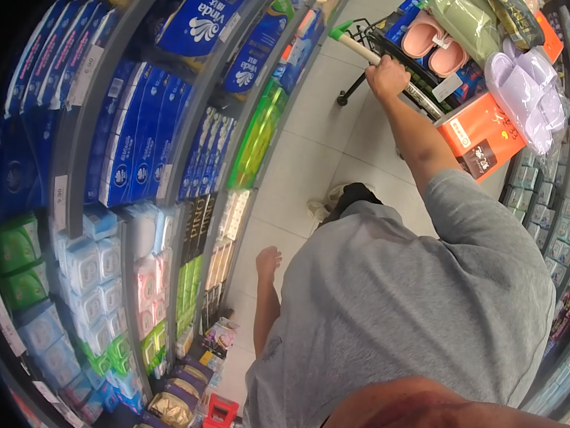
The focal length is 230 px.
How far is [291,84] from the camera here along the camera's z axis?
113.2 cm

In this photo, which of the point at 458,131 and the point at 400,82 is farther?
the point at 400,82

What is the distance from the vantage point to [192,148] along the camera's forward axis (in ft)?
2.23

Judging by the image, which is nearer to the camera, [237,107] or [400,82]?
[400,82]

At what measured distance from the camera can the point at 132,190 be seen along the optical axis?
478 mm

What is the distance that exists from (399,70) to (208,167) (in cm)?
71.0

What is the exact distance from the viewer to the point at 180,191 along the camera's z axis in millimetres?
699

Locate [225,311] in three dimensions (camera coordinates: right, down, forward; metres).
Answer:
(-0.472, 0.727, 1.594)

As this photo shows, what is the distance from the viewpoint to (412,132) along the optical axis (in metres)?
0.31

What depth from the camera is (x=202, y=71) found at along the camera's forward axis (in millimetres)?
516

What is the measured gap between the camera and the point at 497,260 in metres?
0.12

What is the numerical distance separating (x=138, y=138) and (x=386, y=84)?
0.56m

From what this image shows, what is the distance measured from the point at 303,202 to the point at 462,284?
1.29m

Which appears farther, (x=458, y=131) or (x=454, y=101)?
(x=454, y=101)

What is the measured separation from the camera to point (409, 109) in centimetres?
34.2

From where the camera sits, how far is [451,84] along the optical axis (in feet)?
1.25

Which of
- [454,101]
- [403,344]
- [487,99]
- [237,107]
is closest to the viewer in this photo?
[403,344]

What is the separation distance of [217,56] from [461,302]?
729 millimetres

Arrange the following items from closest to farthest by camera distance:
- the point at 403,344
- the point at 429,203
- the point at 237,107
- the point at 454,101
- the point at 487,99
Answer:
the point at 403,344, the point at 429,203, the point at 487,99, the point at 454,101, the point at 237,107

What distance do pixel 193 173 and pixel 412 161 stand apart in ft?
2.22

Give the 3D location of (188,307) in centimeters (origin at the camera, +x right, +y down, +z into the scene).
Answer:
(-53.6, 49.0, 109.3)

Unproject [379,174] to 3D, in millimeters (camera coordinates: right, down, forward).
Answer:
(552, -238, 1261)

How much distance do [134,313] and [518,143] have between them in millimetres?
1147
